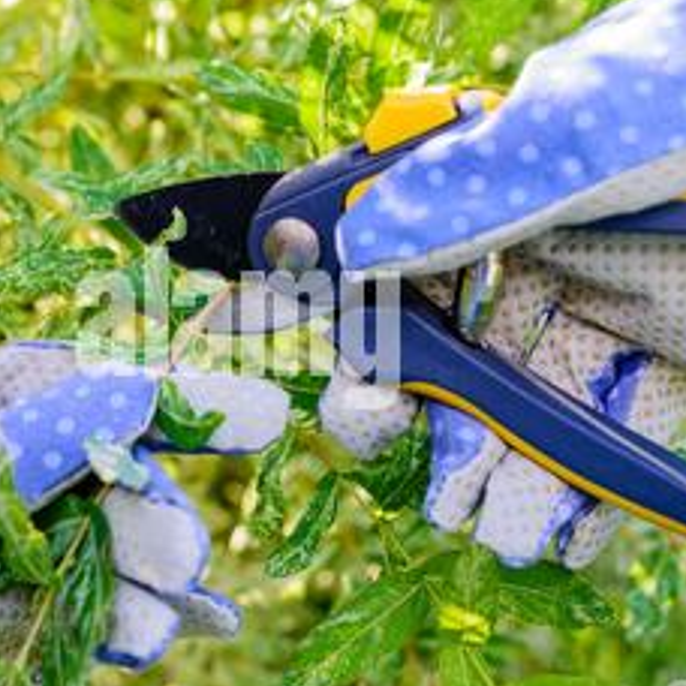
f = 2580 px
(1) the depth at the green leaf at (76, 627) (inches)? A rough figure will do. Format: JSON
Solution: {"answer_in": 25}
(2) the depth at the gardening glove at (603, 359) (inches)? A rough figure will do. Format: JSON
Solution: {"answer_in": 26}
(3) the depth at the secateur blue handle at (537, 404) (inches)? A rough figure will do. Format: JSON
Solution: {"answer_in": 25}
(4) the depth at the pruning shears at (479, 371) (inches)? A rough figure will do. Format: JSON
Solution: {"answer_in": 26}
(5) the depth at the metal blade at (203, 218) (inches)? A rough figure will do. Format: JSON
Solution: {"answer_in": 27}
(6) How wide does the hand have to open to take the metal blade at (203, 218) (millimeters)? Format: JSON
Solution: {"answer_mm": 23}
